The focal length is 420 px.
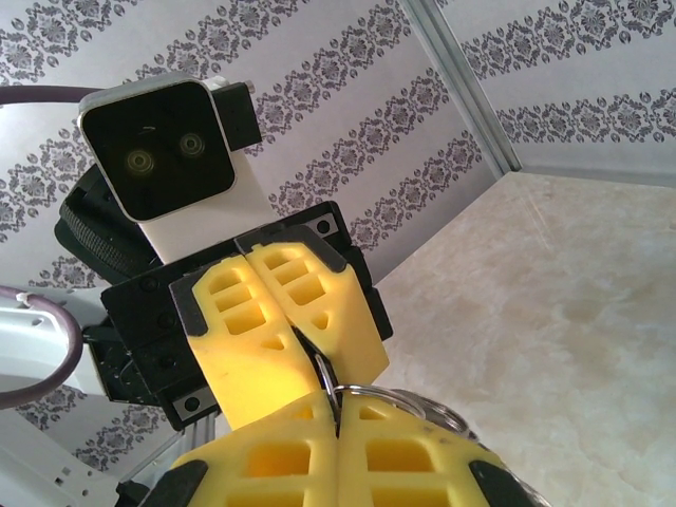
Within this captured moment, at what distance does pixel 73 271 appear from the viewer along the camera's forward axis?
0.665 m

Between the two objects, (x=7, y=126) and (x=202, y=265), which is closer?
(x=202, y=265)

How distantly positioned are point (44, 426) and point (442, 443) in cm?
86.5

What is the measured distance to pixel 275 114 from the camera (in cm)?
68.8

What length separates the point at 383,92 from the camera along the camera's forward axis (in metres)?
0.726

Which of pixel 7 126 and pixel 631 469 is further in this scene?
pixel 7 126

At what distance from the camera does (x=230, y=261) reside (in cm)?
14.0

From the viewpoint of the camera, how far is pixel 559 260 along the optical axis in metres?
0.515

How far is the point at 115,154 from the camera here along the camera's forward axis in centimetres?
13.6

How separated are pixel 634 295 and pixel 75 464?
23.52 inches

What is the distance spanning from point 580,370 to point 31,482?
52.6cm

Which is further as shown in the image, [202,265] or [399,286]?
[399,286]

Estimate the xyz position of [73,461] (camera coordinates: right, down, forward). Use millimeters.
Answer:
(-275, 211, 426)

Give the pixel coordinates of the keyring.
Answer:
[388, 392]

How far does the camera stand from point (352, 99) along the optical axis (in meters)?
0.715

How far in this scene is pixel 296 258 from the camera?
13.4cm

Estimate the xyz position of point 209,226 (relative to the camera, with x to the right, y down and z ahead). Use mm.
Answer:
(-51, -12, 164)

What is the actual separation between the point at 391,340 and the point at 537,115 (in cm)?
43.1
